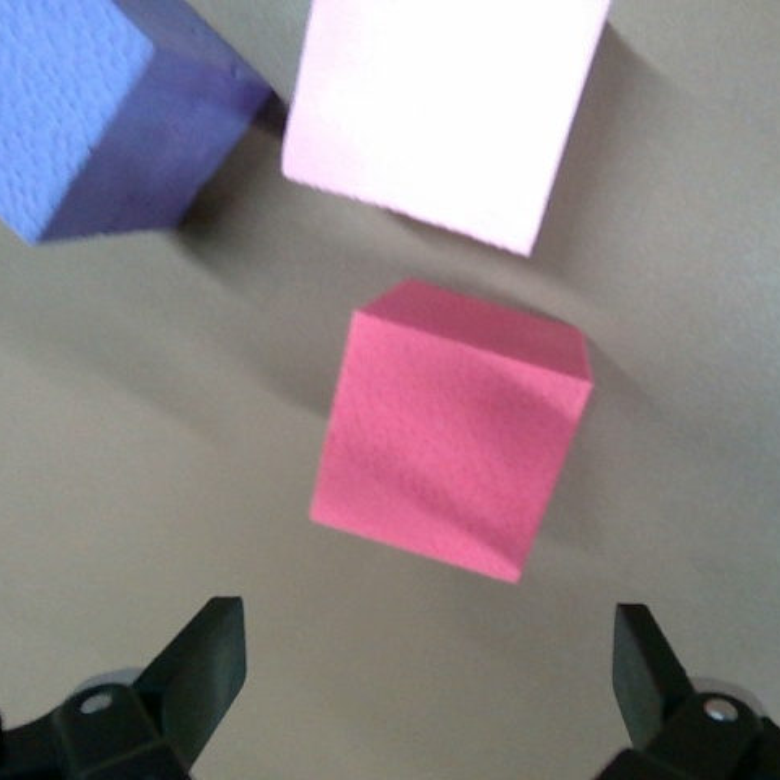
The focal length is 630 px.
Which object has less sideways clearance from the picture's right border, the pink block @ <441, 114> or the purple block @ <83, 114>?
Answer:
the pink block
If this picture were rotated 180 degrees, would the pink block @ <441, 114> end up to the left or right of the purple block @ <83, 114>?
Answer:
left
